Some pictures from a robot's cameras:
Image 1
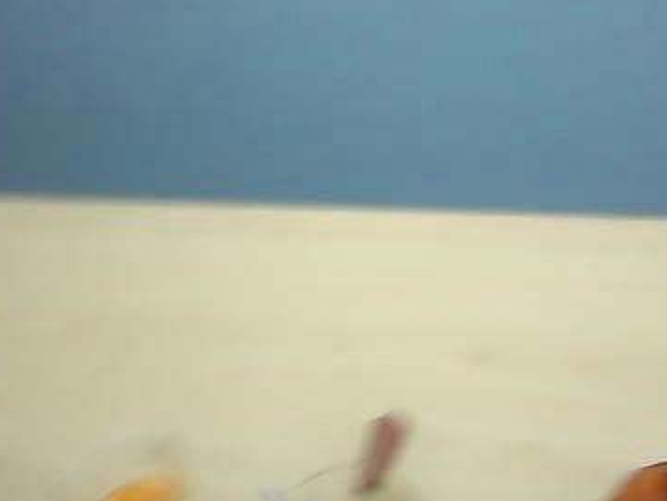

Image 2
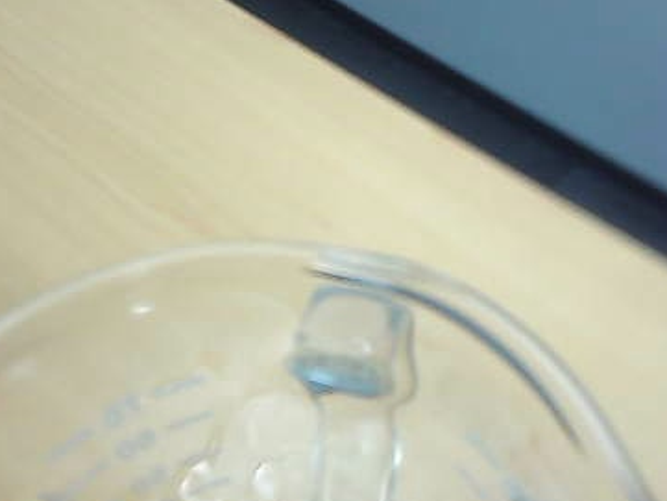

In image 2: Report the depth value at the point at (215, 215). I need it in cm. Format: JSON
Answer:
{"estimate_cm": 48.2}
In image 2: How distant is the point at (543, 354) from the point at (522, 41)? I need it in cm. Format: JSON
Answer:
{"estimate_cm": 147.1}
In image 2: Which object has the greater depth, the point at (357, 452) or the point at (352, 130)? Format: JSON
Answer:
{"estimate": "point at (352, 130)"}
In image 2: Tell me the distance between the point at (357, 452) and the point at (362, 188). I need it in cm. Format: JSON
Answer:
{"estimate_cm": 18.4}
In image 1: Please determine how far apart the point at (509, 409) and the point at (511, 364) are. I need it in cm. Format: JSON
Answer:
{"estimate_cm": 4.2}
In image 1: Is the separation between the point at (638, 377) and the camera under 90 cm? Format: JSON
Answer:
{"estimate": true}
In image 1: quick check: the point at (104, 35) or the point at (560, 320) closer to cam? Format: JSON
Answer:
{"estimate": "point at (560, 320)"}
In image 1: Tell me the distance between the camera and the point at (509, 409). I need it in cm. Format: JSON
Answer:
{"estimate_cm": 51.8}
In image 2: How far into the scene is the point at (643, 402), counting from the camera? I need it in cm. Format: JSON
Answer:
{"estimate_cm": 42.3}
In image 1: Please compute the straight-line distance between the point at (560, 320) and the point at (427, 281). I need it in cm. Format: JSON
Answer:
{"estimate_cm": 10.7}
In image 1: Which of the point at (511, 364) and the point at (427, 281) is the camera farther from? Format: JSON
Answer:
{"estimate": "point at (427, 281)"}
